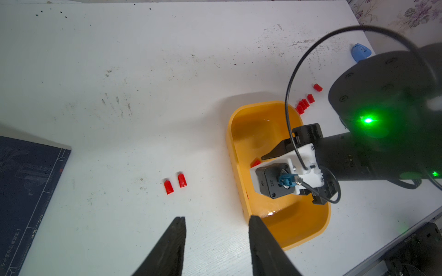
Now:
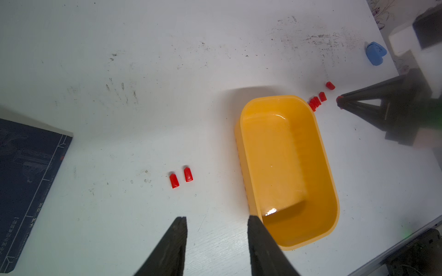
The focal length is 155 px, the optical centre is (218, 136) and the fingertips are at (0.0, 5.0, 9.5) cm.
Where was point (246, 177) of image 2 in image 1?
[238, 181]
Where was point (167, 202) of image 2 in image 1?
[162, 208]
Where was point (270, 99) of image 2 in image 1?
[258, 105]
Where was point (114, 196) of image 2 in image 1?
[111, 204]
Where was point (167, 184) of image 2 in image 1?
[162, 190]
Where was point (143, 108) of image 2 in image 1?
[138, 120]
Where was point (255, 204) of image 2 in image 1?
[246, 208]
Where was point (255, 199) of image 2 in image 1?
[246, 203]
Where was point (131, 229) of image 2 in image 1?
[128, 236]
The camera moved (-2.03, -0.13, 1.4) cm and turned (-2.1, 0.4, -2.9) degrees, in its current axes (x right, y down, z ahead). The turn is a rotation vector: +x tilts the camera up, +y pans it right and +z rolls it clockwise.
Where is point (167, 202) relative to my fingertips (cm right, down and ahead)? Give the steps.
Same point in image 1: (162, 208)
Lens distortion: small
Without the rotation = (162, 208) rotated by (2.1, -0.4, 2.9) degrees = (158, 198)
Parallax in x = 158 − 167 = -9 px, too small to triangulate
Estimated depth ≈ 27.7 cm
Right of the camera ≈ -9.2 cm
Down from the camera ≈ 11.1 cm
From the fingertips = (right, down, depth) − fingertips = (-9.2, 11.1, 27.7) − (0.0, 5.0, 9.5) = (-9.2, 6.1, 18.2) cm
If I closed now, would that point be between the fingertips? no
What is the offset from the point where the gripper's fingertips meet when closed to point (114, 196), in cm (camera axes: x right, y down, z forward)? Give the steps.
Same point in image 1: (111, 204)
Lens distortion: small
Without the rotation = (111, 204) rotated by (2.1, -0.4, 2.9) degrees = (108, 192)
Parallax in x = 108 − 114 = -6 px, too small to triangulate
Estimated depth ≈ 26.0 cm
Right of the camera ≈ -17.6 cm
Down from the camera ≈ 9.5 cm
From the fingertips = (right, down, depth) − fingertips = (-17.6, 9.5, 26.0) − (0.0, 5.0, 9.5) = (-17.6, 4.5, 16.5) cm
If I closed now, would that point be between the fingertips? no
